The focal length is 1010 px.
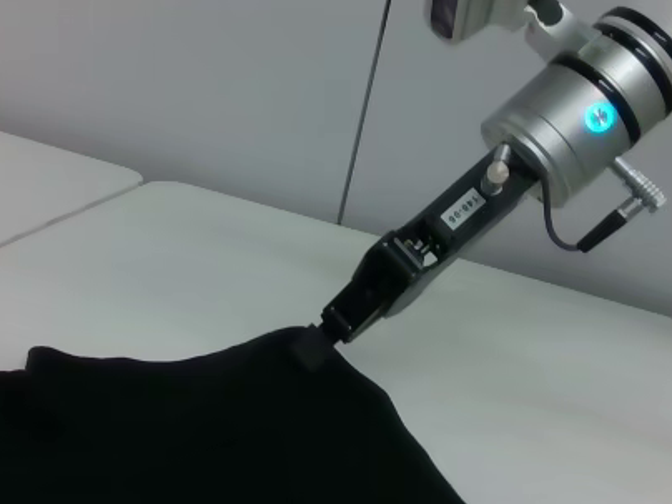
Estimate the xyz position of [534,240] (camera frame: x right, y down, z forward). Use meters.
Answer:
(0.162, -0.009, 0.848)

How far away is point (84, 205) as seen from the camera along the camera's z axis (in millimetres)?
756

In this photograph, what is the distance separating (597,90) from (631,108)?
18mm

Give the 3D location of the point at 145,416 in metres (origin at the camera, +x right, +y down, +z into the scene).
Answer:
(-0.087, 0.075, 0.457)

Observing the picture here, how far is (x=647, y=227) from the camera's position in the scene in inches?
32.56

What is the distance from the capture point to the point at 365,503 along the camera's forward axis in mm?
431

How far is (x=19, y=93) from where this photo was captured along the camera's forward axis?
35.63 inches

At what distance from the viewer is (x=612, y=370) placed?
67.5cm

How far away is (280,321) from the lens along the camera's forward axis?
62.6cm

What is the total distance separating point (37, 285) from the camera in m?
0.601

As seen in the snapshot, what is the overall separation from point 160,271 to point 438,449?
0.241 meters

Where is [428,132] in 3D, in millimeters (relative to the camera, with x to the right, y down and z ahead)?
(75, -98, 839)

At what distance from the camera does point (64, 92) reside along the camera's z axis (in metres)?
0.895

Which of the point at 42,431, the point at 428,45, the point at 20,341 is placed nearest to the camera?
the point at 42,431

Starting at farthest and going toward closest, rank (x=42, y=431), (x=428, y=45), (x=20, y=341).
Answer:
(x=428, y=45) → (x=20, y=341) → (x=42, y=431)

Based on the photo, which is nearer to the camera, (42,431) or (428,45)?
(42,431)

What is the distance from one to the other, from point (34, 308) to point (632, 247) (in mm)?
487

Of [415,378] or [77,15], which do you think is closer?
[415,378]

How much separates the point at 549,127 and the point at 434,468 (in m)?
0.168

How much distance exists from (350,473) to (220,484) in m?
0.062

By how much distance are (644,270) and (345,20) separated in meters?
0.313

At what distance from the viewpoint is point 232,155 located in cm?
88.0
